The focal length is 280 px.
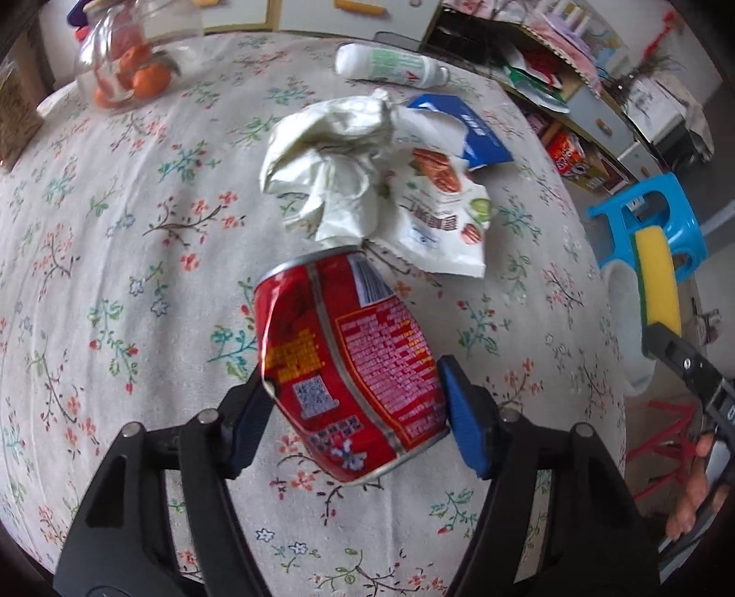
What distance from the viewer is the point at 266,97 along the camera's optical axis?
182 millimetres

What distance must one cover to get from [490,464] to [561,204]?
279 millimetres

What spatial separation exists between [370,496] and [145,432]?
0.107 m

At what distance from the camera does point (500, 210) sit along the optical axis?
198mm

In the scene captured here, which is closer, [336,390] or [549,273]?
[336,390]

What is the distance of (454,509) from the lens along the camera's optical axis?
0.116 m

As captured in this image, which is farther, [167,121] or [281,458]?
[167,121]

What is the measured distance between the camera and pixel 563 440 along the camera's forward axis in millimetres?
61

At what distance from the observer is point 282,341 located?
90 mm

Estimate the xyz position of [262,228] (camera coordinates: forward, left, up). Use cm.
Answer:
(14.7, 5.2, 3.3)

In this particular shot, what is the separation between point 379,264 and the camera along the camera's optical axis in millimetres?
157

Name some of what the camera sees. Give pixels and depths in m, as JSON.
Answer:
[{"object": "dented red can", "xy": [349, 363], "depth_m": 0.093}, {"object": "flowered tabletop", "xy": [115, 257], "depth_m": 0.116}]

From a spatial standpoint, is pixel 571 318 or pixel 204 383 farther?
pixel 571 318

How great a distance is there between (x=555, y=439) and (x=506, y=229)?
0.548 ft

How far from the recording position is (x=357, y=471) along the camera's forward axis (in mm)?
81

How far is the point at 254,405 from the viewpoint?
8.4 centimetres

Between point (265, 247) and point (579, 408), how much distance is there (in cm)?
25.3

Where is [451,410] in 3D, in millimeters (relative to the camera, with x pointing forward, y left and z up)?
(93, -35, -45)
